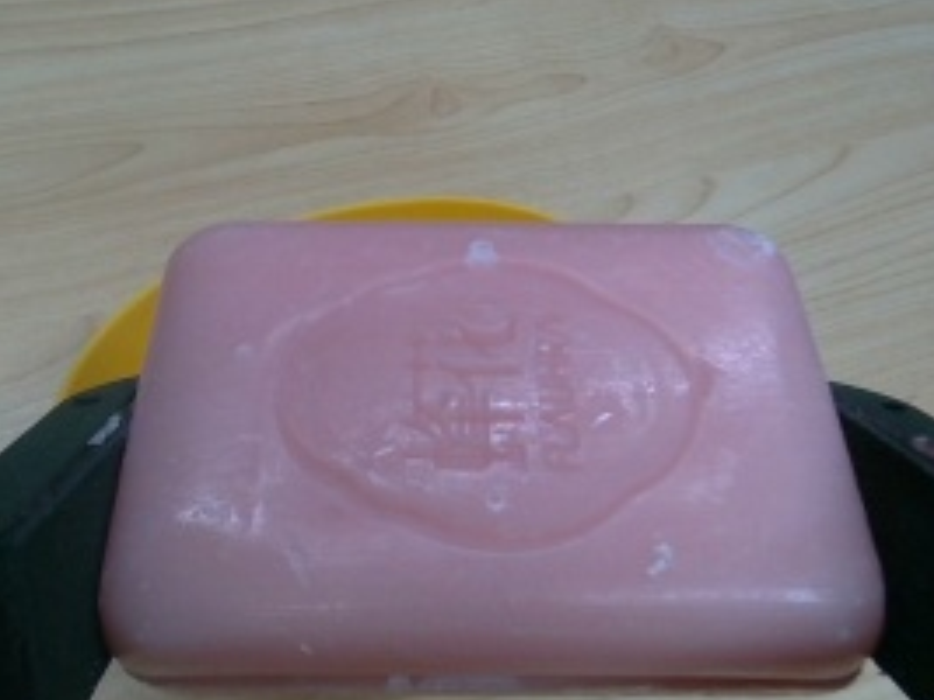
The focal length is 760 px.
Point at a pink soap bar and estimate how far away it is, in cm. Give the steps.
Position in the image: (494, 456)
Edges: (127, 456), (844, 456)
Span in the image = 844 - 127 = 717 px
Actual span ~ 7.5 cm
Distance from the camera = focal length * actual span / span in the image = 760 * 7.5 / 717 = 7.9 cm
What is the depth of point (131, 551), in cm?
7.4
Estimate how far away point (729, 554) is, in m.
0.072
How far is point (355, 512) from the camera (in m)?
0.074
